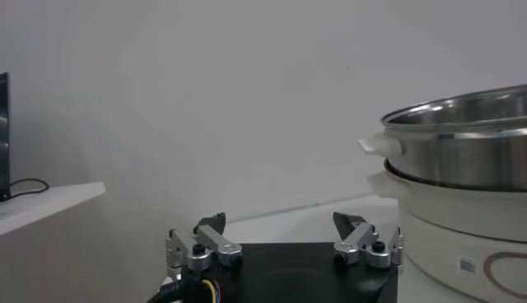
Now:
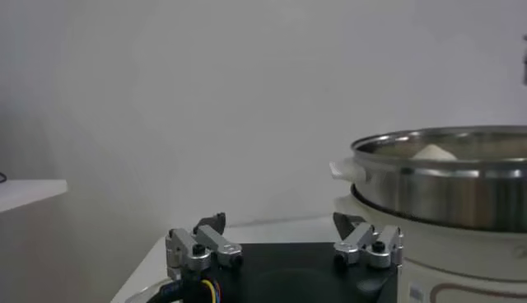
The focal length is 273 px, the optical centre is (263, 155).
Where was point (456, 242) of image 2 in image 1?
[510, 207]
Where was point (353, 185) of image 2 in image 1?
[387, 160]
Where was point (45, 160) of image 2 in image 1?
[79, 167]
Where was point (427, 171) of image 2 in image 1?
[469, 135]
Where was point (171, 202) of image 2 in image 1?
[201, 197]
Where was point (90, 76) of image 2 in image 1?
[111, 81]
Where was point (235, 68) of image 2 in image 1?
[250, 57]
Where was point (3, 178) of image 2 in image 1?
[45, 186]
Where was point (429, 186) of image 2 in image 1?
[473, 150]
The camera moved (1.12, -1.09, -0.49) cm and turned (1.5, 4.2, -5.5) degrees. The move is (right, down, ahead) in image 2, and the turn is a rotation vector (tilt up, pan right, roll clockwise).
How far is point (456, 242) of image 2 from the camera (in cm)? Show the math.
Match in image 1: (510, 207)
Lens distortion: small
With the camera's turn undone = (510, 207) rotated by (-1.5, -4.2, 5.5) degrees = (471, 232)
Shift in x = 471 - 456 = 15 px
Pixels from centre = 471 - 263 = 208 px
Depth = (focal length * move right - pixels from centre * move ahead) / shift = (273 * 1.12 - 208 * (-0.49)) / 15 = (305.76 - (-101.92)) / 15 = 407.68 / 15 = 27.2 cm
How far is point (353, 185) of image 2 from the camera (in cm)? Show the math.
Match in image 1: (387, 160)
Lens distortion: small
With the camera's turn undone = (387, 160) rotated by (-1.5, -4.2, 5.5) degrees = (362, 177)
Shift in x = 362 - 353 = 9 px, too small to triangulate
Depth by eye ~ 40.3 cm
